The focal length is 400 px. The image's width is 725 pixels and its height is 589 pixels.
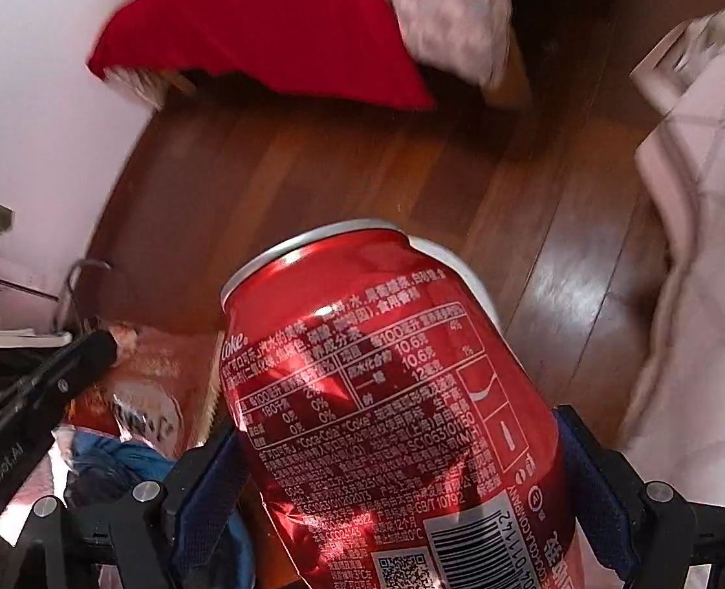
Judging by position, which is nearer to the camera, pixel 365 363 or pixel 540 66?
pixel 365 363

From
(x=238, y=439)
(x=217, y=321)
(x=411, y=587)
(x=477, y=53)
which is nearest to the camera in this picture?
(x=411, y=587)

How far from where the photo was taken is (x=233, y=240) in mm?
922

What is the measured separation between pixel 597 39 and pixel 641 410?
756 mm

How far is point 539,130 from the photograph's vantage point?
601mm

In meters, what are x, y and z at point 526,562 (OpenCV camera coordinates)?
(0.035, 0.060, 0.069)

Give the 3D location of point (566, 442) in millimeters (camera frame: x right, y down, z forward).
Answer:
(52, 38, 88)

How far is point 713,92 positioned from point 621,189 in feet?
1.220

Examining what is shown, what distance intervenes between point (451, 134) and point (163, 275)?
2.832ft

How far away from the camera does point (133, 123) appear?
53.31 inches

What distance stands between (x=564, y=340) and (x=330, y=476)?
516 millimetres

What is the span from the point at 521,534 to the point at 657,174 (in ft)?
1.040

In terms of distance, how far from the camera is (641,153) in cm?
26.6

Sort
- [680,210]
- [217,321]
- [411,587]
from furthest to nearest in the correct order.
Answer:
[217,321] → [680,210] → [411,587]

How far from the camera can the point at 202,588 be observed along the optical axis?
0.500m

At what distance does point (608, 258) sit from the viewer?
49.8 centimetres

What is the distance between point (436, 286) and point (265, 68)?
2.834ft

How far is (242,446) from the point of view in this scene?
93mm

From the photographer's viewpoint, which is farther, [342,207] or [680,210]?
[342,207]

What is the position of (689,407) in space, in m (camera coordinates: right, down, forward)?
(0.153, 0.054, 0.136)

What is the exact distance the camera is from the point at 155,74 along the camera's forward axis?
4.156 feet

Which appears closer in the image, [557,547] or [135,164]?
[557,547]

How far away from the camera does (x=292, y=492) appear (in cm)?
8.2
